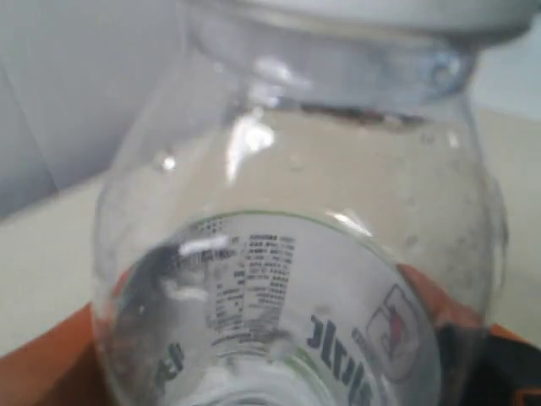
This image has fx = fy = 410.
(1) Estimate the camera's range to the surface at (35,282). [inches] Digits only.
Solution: 15.6
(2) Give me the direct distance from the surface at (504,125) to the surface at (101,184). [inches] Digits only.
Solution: 23.2
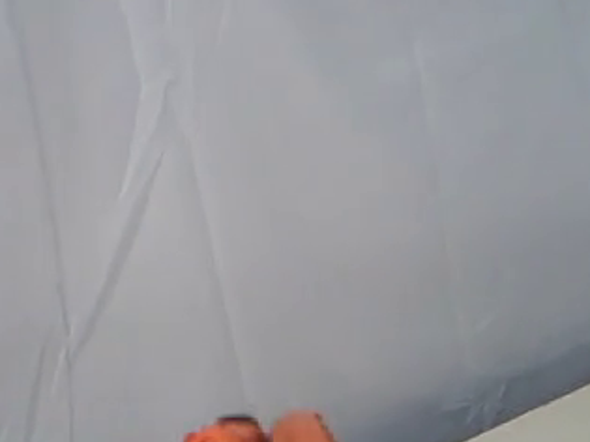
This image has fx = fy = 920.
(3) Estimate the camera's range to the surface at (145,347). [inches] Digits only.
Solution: 30.4
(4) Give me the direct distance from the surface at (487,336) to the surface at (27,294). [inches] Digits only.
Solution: 18.6
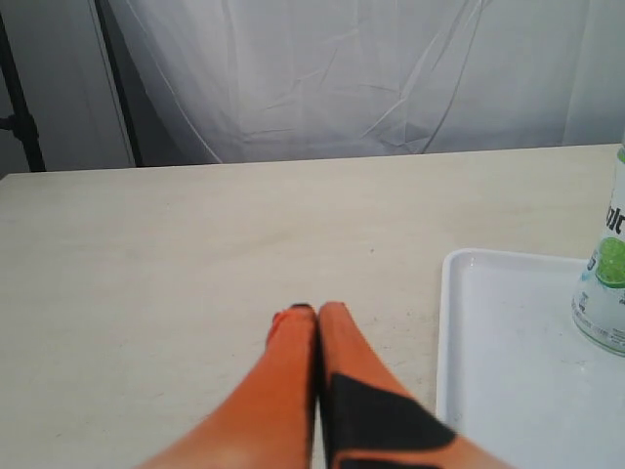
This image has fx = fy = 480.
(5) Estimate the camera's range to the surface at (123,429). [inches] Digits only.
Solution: 12.8
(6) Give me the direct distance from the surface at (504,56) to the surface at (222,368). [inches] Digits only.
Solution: 23.0
